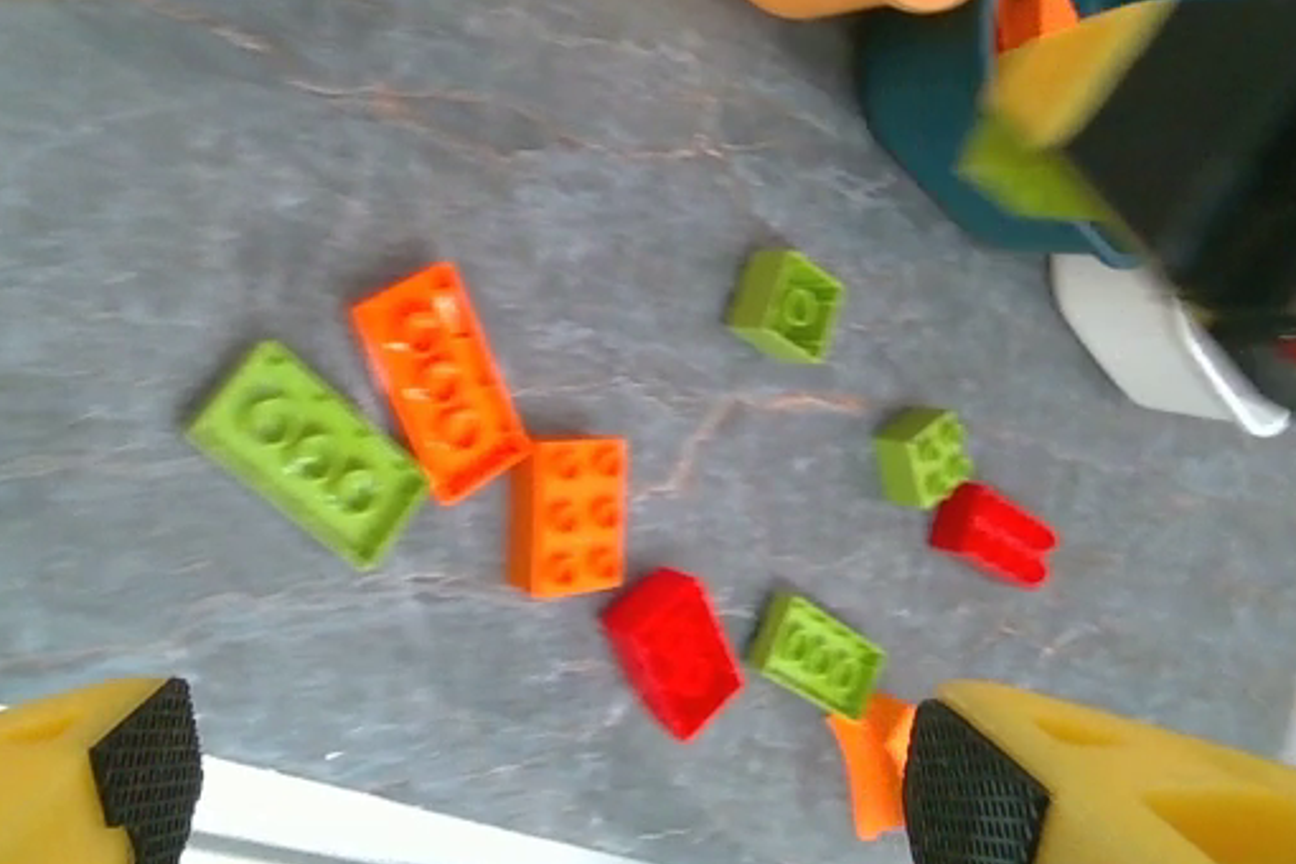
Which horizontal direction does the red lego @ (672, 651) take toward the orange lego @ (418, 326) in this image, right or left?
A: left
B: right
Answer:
A
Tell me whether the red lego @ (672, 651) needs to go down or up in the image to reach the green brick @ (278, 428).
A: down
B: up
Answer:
B
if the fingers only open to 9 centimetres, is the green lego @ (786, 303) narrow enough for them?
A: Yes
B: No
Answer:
A
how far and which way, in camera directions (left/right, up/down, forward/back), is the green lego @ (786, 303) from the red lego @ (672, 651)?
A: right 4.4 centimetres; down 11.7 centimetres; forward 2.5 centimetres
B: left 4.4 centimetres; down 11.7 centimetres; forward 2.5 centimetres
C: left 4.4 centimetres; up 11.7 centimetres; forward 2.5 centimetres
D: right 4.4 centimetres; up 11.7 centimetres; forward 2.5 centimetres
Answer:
D
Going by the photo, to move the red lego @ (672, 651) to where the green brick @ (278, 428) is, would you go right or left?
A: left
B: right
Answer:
A
